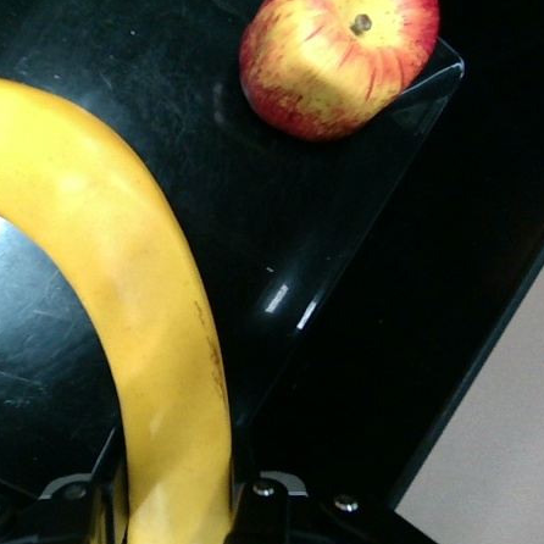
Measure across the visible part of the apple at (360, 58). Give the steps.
True size: about 7.3 cm
Opposite edges: (239, 58), (429, 58)
Apparent size = 429 - 239 = 190 px
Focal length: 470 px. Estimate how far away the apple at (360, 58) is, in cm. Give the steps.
Distance from the camera = focal length * true size / apparent size = 470 * 7.3 / 190 = 18.1 cm
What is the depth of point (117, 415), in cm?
22.2
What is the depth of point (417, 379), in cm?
16.5
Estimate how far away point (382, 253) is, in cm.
21.7
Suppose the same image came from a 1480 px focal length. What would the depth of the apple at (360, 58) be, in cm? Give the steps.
Distance from the camera = focal length * true size / apparent size = 1480 * 7.3 / 190 = 56.9 cm
